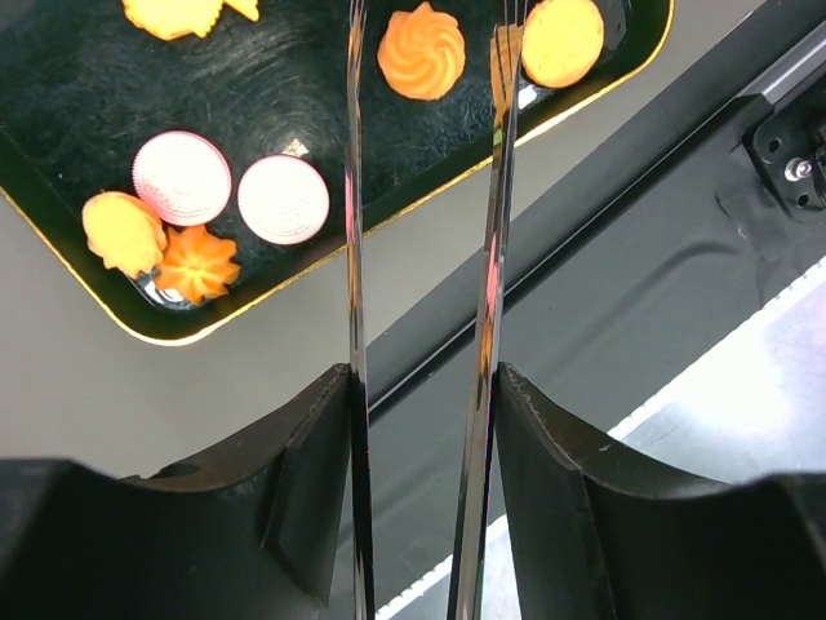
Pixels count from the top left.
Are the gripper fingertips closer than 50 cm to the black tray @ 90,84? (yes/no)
Yes.
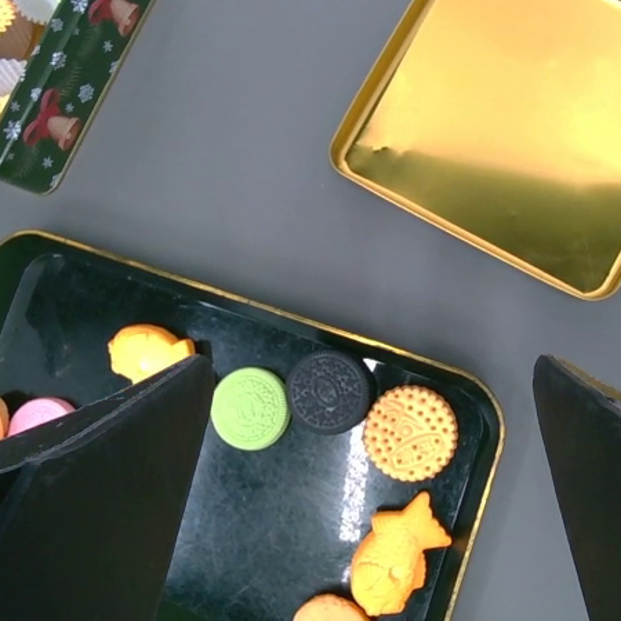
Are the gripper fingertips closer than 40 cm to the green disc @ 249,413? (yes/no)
Yes.
